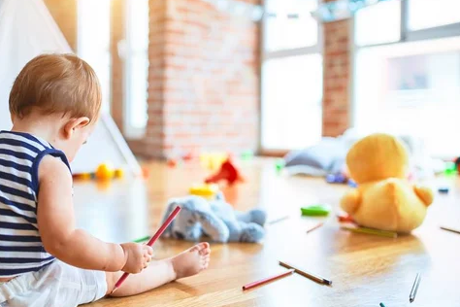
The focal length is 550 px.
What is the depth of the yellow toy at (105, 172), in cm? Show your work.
Edges: (95, 171), (114, 171)
True size across the view ≈ 9.7 cm
Size in pixels = 114 − 95 = 19 px
Depth = focal length × true size ÷ size in pixels = 550 × 9.7 ÷ 19 = 280.8 cm
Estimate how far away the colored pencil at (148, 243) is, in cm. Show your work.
Edges: (179, 207), (111, 292)
True size across the view ≈ 18.3 cm
Size in pixels = √((179 − 111)² + (292 − 207)²) = 109 px
Depth = focal length × true size ÷ size in pixels = 550 × 18.3 ÷ 109 = 92.3 cm
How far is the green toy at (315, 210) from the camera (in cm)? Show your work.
Edges: (300, 210), (330, 210)
True size across the view ≈ 9.5 cm
Size in pixels = 330 − 300 = 30 px
Depth = focal length × true size ÷ size in pixels = 550 × 9.5 ÷ 30 = 174.2 cm
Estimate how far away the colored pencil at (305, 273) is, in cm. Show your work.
Edges: (278, 263), (331, 284)
True size across the view ≈ 10.9 cm
Size in pixels = √((331 − 278)² + (284 − 263)²) = 57 px
Depth = focal length × true size ÷ size in pixels = 550 × 10.9 ÷ 57 = 105.2 cm
